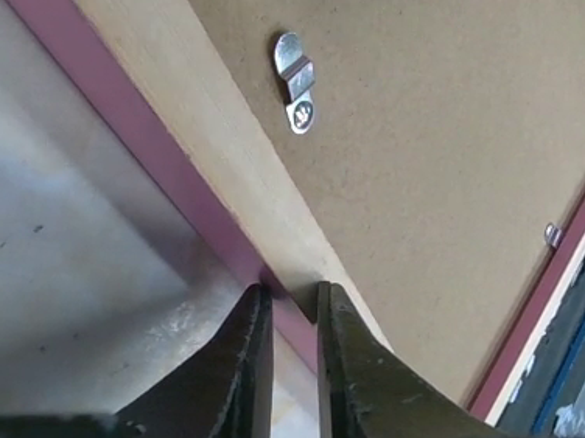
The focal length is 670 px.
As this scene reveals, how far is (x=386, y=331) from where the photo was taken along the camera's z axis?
0.682 feet

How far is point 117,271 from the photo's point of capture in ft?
0.425

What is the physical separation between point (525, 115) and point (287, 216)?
143 mm

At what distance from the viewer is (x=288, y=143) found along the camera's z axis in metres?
0.152

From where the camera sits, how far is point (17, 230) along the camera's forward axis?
11.1 centimetres

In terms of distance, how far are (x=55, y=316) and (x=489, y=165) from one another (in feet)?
0.522

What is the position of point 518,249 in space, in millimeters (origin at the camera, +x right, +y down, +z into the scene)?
(91, 12, 269)

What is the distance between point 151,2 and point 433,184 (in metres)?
0.130

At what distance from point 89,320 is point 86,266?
0.012 meters

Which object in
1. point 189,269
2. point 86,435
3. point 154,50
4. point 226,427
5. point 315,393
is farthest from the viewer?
point 315,393

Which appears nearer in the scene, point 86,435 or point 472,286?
point 86,435

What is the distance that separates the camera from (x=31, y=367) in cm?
12.1

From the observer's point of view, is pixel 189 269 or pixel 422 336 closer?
pixel 189 269

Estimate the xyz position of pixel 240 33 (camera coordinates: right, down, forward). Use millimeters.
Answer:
(-10, -37, 133)

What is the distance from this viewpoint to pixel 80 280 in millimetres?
124

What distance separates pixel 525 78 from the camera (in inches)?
9.15

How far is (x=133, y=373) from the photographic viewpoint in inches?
5.54

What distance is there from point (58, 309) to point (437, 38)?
0.124 meters

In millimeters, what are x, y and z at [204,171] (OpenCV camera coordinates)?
(-15, -8, 112)

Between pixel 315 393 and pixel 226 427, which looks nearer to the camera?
pixel 226 427

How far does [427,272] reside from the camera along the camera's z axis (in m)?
0.217

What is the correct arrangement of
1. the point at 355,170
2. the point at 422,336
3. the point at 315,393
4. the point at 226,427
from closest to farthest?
the point at 226,427, the point at 355,170, the point at 315,393, the point at 422,336

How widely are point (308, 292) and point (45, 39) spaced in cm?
7.3
